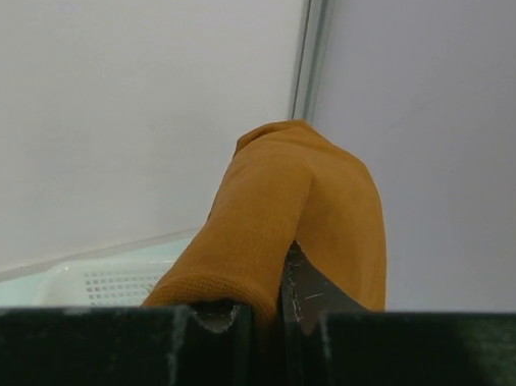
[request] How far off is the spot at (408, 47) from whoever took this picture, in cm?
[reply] 44 centimetres.
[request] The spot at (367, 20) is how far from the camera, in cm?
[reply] 48 centimetres.
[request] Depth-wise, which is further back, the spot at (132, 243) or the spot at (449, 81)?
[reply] The spot at (132, 243).
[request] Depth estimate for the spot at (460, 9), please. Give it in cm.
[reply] 38 centimetres.
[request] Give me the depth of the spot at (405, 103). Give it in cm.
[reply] 47 centimetres.
